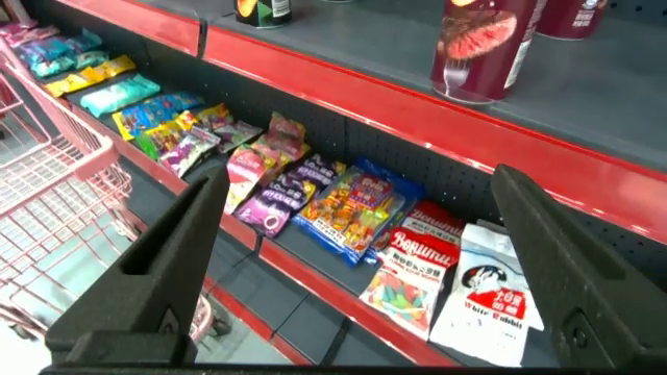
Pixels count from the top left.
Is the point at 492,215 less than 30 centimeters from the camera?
Nope.
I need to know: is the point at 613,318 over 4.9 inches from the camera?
Nope.
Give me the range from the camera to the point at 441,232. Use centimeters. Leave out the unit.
67.6
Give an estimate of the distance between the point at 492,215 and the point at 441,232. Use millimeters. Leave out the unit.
115
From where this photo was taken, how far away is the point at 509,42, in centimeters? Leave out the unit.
23.0
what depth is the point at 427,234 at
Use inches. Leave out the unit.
25.2
